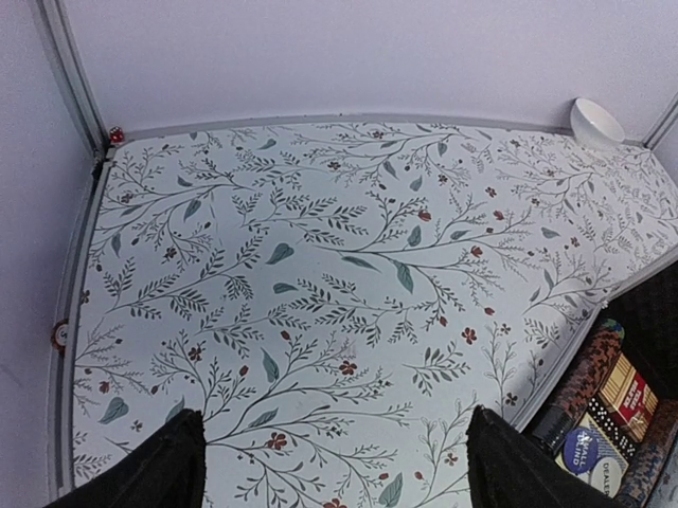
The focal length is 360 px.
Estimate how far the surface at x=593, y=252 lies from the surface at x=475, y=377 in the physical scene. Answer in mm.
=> Somewhere around 279 mm.
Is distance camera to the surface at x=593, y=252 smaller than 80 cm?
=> Yes
